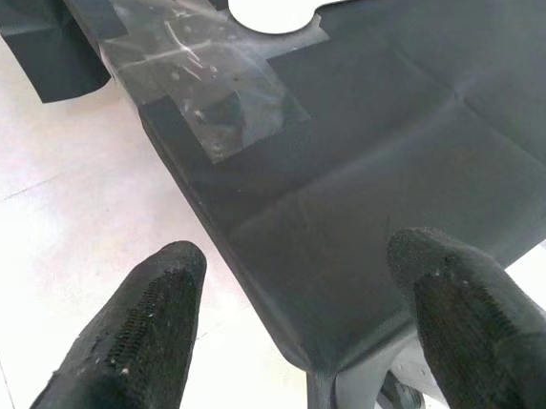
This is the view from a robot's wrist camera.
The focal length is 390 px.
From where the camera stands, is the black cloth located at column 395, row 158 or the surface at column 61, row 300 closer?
Pretty sure it's the black cloth located at column 395, row 158.

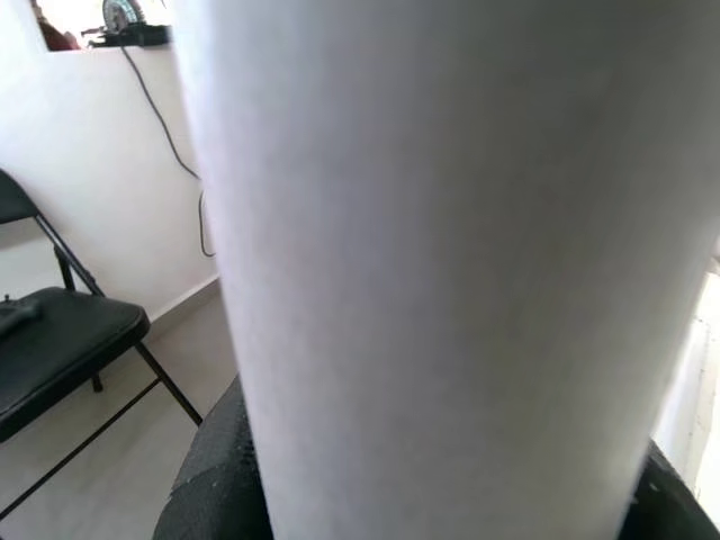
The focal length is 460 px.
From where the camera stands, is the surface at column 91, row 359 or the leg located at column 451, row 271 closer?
Pretty sure it's the leg located at column 451, row 271.

